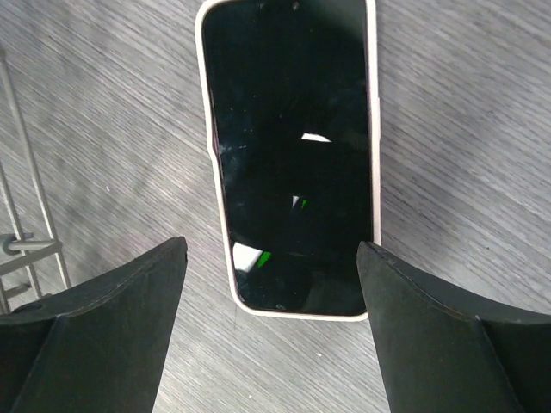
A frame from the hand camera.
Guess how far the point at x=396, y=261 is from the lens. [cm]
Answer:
About 11.3 cm
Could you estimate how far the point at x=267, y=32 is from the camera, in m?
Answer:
About 0.140 m
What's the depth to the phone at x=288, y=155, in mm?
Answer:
About 151 mm
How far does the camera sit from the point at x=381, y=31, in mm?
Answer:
About 136 mm
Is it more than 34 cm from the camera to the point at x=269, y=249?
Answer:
No
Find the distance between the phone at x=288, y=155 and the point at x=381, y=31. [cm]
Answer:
About 6.3 cm
